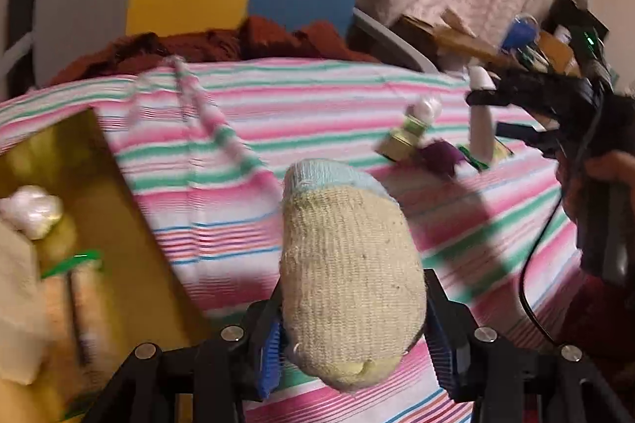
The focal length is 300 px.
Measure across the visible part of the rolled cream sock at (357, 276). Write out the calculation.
True size ≈ 4.8 cm
Edge pixels: (280, 276), (423, 276)
Size in the image = 423 - 280 = 143 px
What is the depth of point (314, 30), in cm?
50.3
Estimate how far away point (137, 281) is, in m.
0.165
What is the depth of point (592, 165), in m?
0.173
